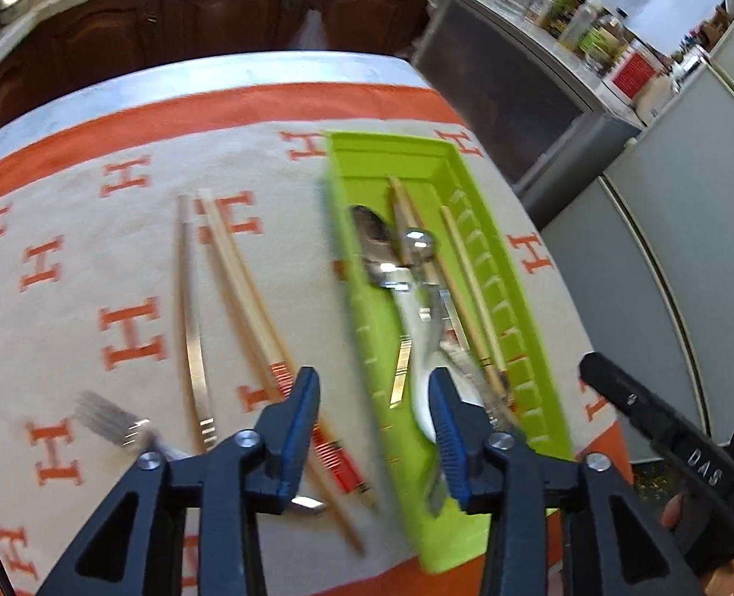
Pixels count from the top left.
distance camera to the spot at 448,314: 22.7 centimeters
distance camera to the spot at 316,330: 21.5 centimeters
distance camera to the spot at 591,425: 23.8 centimeters
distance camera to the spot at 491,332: 23.9 centimeters
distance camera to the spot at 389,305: 23.3 centimeters
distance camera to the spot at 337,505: 17.1 centimeters
